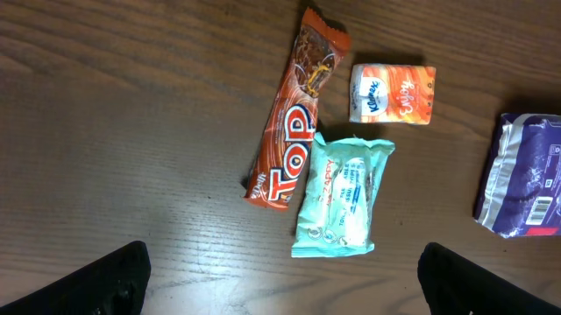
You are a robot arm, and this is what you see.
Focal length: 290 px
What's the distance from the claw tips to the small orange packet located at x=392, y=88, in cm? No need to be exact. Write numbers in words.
Twenty centimetres
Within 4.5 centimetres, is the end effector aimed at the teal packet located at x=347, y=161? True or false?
False
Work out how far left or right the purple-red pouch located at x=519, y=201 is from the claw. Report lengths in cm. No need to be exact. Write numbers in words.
Twenty-five centimetres right
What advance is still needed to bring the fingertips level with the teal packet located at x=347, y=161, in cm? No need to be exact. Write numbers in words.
Sixteen centimetres
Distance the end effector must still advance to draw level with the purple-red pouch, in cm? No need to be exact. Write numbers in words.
Seventeen centimetres
